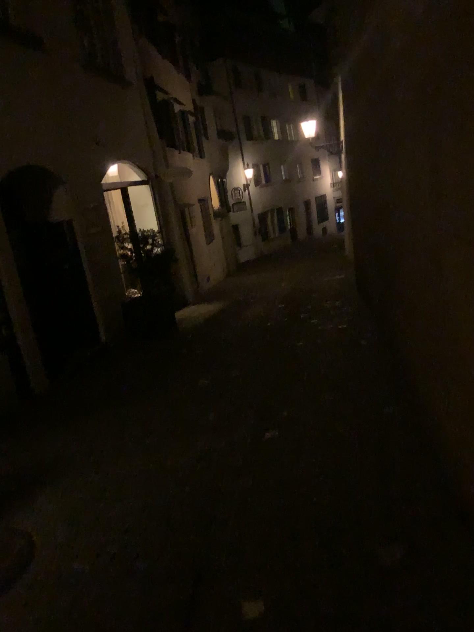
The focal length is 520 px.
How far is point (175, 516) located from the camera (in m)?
2.79

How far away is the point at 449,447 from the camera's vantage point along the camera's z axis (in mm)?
2502

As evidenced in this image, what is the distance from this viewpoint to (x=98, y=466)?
3.48m

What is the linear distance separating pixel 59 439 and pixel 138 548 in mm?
1703

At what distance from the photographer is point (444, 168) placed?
211cm

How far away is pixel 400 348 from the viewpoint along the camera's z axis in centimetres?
428

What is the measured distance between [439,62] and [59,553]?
2772 millimetres

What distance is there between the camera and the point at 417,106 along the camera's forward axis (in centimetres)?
245

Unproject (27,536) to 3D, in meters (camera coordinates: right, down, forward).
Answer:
(-1.11, 1.21, 2.80)

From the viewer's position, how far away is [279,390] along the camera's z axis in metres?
4.53

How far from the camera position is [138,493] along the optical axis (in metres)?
3.07

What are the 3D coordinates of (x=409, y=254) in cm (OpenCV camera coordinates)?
(98, -31, 294)

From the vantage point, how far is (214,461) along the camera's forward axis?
3363 mm

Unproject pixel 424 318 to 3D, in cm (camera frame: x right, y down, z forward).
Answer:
(100, 5, 276)
